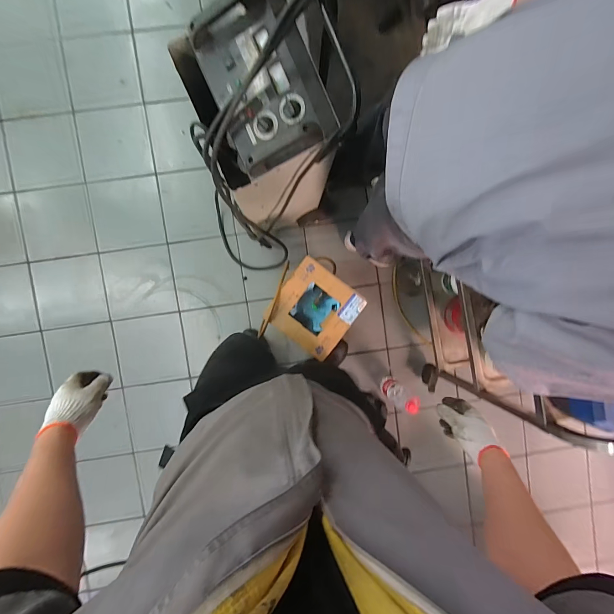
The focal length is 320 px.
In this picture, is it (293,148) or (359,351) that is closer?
(293,148)

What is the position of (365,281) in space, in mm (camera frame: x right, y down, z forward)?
(272, -118, 1469)

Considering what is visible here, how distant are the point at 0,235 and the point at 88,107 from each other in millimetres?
658

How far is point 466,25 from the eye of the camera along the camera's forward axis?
1.864ft

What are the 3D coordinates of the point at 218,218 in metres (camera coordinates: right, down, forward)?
(-0.392, -0.390, 1.397)

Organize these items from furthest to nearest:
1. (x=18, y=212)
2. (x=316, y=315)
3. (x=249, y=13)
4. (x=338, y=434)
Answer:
(x=18, y=212), (x=316, y=315), (x=249, y=13), (x=338, y=434)

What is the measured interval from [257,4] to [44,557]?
3.332 ft

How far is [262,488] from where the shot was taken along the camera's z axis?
27.4 centimetres

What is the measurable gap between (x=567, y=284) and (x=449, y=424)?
34.8cm

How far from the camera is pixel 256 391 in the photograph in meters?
0.43

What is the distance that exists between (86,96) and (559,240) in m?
1.77

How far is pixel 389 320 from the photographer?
4.891 ft

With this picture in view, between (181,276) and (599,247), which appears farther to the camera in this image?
(181,276)

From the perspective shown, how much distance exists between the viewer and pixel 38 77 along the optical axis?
52.39 inches

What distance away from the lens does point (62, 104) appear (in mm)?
1332

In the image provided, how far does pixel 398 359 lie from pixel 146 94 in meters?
1.64

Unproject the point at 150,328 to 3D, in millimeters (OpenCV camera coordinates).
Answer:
(-699, 95, 1410)

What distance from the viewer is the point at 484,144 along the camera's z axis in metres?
0.42

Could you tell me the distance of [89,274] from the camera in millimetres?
1368

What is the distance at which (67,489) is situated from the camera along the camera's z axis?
417mm

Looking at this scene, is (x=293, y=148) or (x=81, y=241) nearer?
(x=293, y=148)

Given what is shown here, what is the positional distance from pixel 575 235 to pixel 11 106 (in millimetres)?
1980

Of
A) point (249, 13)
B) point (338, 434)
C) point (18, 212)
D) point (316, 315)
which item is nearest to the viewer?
point (338, 434)
